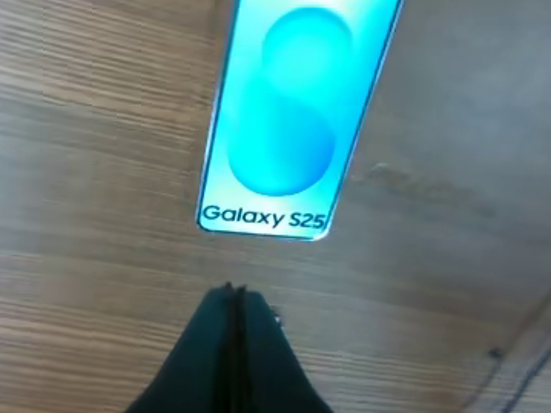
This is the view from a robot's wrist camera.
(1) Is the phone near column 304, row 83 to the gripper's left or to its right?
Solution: Right.
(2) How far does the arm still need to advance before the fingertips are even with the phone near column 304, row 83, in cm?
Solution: About 13.9 cm.
